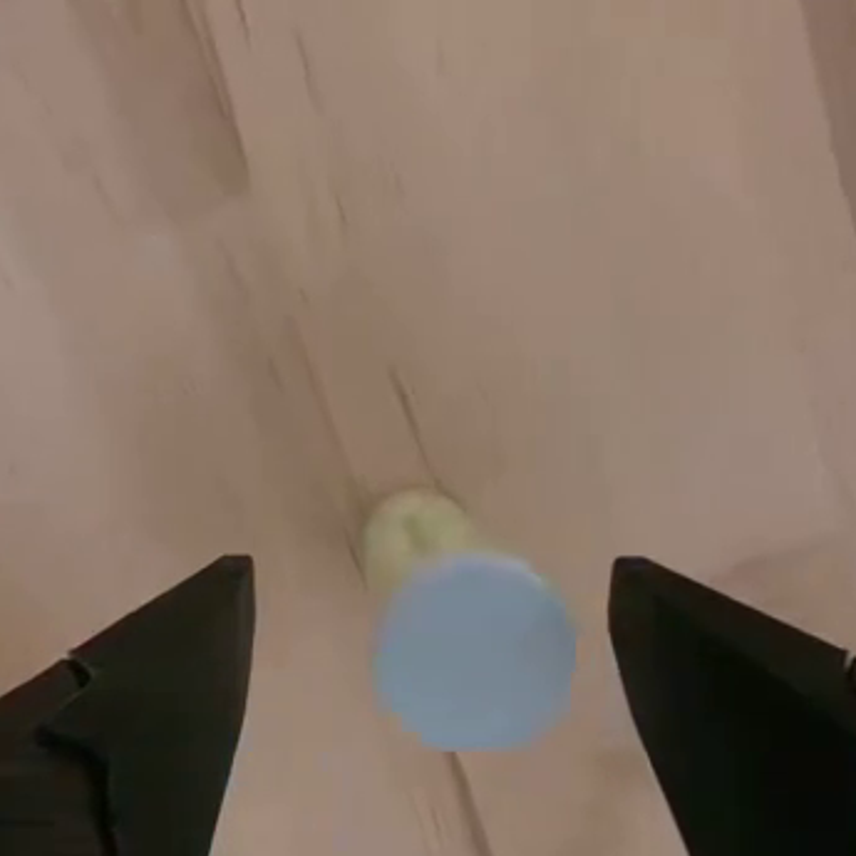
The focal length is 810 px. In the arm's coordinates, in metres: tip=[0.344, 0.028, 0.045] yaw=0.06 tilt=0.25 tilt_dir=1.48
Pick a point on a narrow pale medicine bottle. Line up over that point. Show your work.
Narrow pale medicine bottle: at (452, 628)
Going straight down, the gripper lands at: (445, 588)
Error right in the image ~ 0.000 m
Error up in the image ~ -0.004 m
Image right, in the arm's axes = (cos(yaw), sin(yaw)) = (cos(0.06), sin(0.06)) = (0.998, 0.060)
Image up, in the arm's axes = (-sin(yaw), cos(yaw)) = (-0.060, 0.998)
Move = error right * image right + error up * image up = 0.000 * (0.998, 0.060) + (-0.004) * (-0.060, 0.998) = (0.000, -0.004) m
Goal = tip + move = (0.344, 0.028) + (0.000, -0.004) = (0.344, 0.024) m
Length of the move = sqrt(0.000**2 + (-0.004)**2) = 0.004 m
Already lined up (within 0.02 m)? 0.004 < 0.02, so yes
